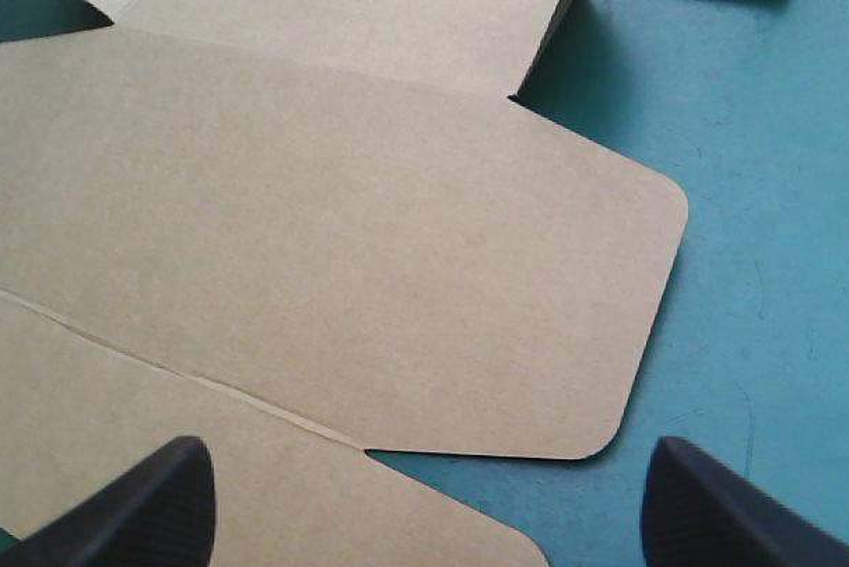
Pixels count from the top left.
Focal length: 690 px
The box at column 323, row 238 sideways from the fingers: how far? Measure in inches. Round it. Answer: left: 2
What is the forward (approach-axis) distance from the jaw tips to the box at column 323, row 238? Measure in inches. Round it. Answer: 9
